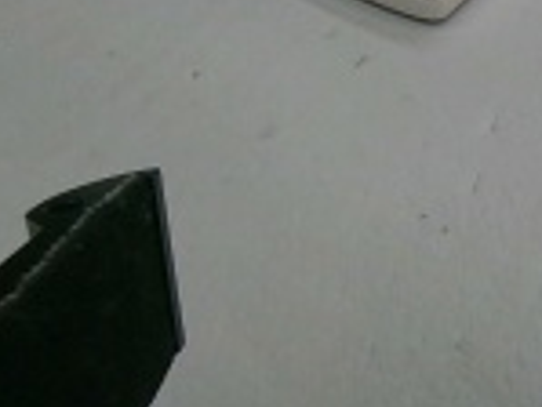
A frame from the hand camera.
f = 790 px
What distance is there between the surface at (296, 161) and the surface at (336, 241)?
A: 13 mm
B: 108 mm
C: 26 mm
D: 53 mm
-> C
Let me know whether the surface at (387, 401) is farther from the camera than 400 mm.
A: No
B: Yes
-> A
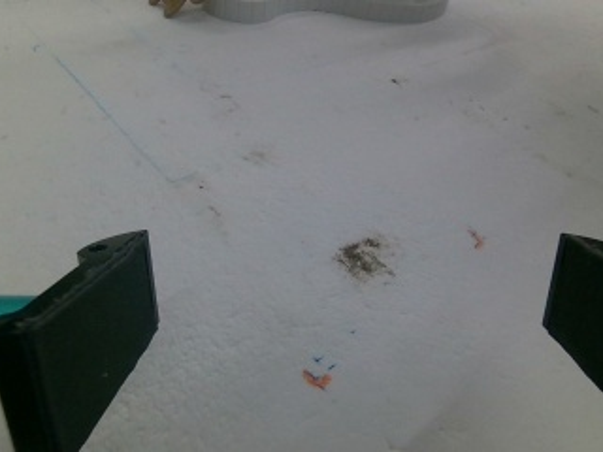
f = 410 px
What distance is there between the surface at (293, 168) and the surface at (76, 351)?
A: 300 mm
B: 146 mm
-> B
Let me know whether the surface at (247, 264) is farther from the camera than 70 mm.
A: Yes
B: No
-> A
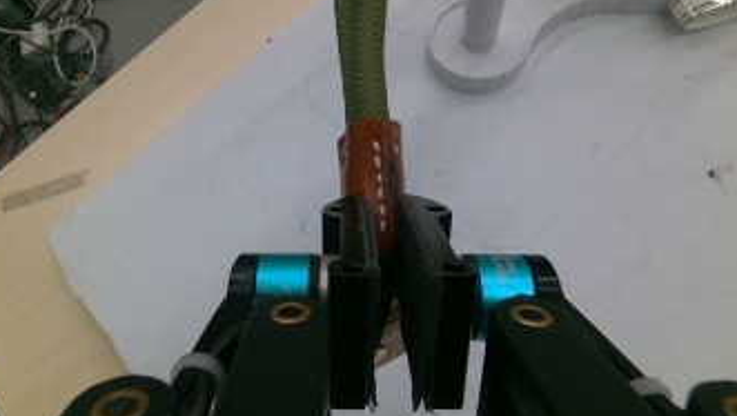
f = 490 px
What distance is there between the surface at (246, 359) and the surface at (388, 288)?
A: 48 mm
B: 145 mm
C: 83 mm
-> A
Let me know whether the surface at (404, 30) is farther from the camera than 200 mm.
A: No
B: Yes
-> B
